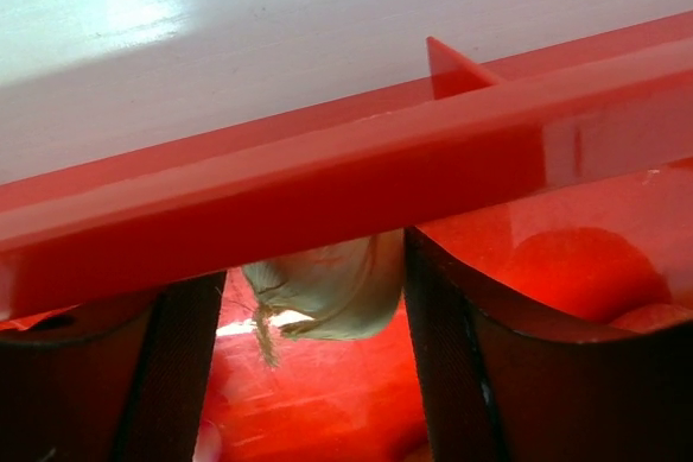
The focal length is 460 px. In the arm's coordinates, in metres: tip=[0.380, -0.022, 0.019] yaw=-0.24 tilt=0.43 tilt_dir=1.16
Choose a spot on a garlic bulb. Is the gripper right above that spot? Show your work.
Garlic bulb: pixel (325, 290)
Spot straight below the gripper: (309, 228)
Offset right in the picture ~ 0.002 m
Offset up in the picture ~ 0.004 m
Picture right, in the arm's axes = (cos(yaw), sin(yaw)) = (cos(-0.24), sin(-0.24)) = (0.971, -0.238)
Picture up, in the arm's axes = (-sin(yaw), cos(yaw)) = (0.238, 0.971)
Move = offset right * picture right + offset up * picture up = 0.002 * (0.971, -0.238) + 0.004 * (0.238, 0.971) = (0.003, 0.003) m
New position = tip + move = (0.380, -0.022) + (0.003, 0.003) = (0.383, -0.019) m
Distance to move = sqrt(0.003**2 + 0.003**2) = 0.004 m
Lined up (within 0.02 m)? 0.004 < 0.02, so yes
